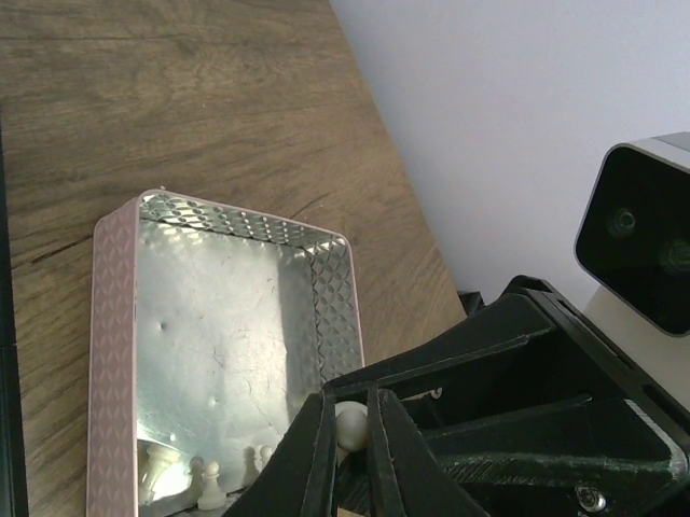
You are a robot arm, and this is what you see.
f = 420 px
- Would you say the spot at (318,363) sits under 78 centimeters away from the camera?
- Yes
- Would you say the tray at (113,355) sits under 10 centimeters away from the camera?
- No
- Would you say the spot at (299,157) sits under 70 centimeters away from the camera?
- Yes
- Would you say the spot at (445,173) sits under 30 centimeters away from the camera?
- No
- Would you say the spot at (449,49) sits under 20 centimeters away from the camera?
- No
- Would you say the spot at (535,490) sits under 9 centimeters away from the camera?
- No
